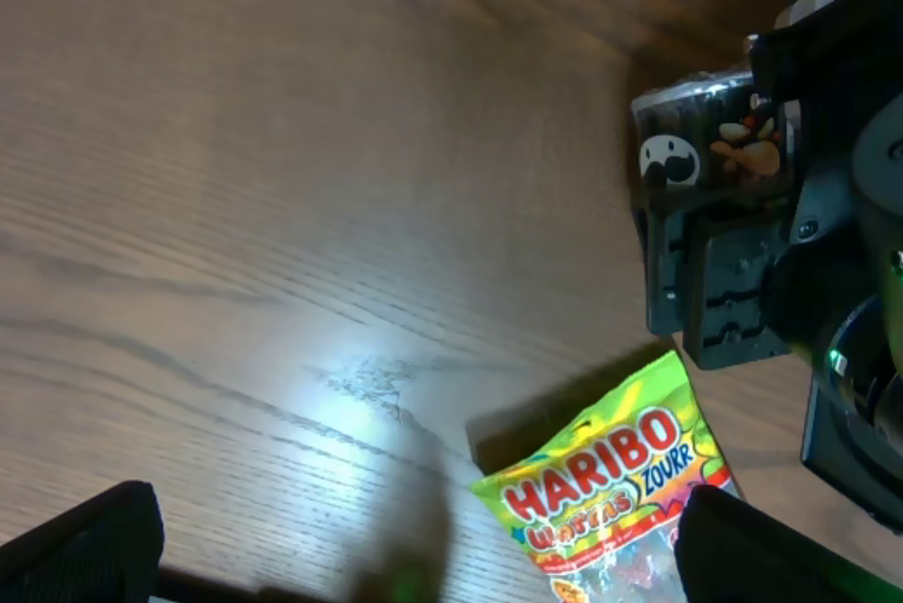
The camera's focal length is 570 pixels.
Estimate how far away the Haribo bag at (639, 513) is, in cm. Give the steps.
True size ≈ 12.5 cm
Edge pixels: (549, 576), (722, 457)
Apparent size = √((722 - 549)² + (576 - 457)²) = 210 px
Depth = focal length × true size / apparent size = 570 × 12.5 / 210 = 33.9 cm
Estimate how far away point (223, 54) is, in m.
0.315
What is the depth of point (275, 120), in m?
0.321
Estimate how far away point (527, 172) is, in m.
0.318
